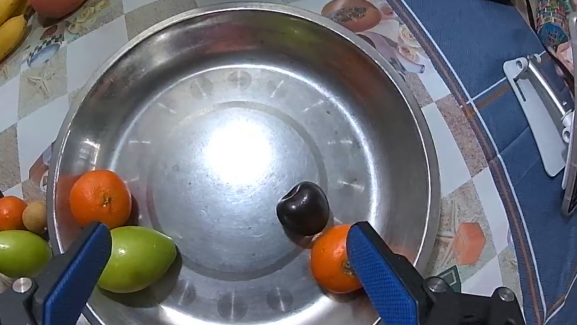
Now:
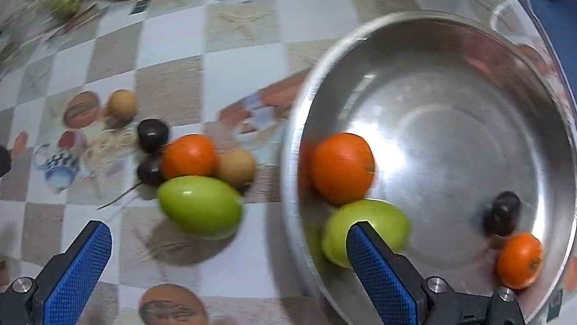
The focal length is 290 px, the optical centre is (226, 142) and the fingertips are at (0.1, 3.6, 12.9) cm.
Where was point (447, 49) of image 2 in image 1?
[208, 45]
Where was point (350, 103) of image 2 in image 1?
[113, 135]
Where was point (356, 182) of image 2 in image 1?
[97, 214]
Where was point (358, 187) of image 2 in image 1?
[104, 218]
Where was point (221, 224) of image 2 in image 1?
[32, 267]
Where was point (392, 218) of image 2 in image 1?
[141, 241]
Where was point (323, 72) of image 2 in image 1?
[71, 119]
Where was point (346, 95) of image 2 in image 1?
[105, 129]
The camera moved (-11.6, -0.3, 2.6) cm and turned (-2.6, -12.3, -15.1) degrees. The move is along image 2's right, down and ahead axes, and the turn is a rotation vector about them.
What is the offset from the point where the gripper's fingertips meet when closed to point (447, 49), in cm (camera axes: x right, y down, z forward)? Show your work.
Match in image 1: (208, 45)
Lens distortion: too large to triangulate
Depth ≈ 16.3 cm
Right of the camera ≈ 16.6 cm
Down from the camera ≈ -6.9 cm
Offset = (right, down, depth) − fingertips = (16.6, -6.9, 16.3) − (0.1, 3.6, 12.9) = (16.5, -10.5, 3.4) cm
Between the fingers? no
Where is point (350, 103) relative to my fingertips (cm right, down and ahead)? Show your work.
Match in image 1: (113, 135)
Lens distortion: too large to triangulate
Depth ≈ 18.0 cm
Right of the camera ≈ 8.3 cm
Down from the camera ≈ -2.6 cm
Offset = (right, down, depth) − fingertips = (8.3, -2.6, 18.0) − (0.1, 3.6, 12.9) = (8.2, -6.2, 5.1) cm
Between the fingers? no
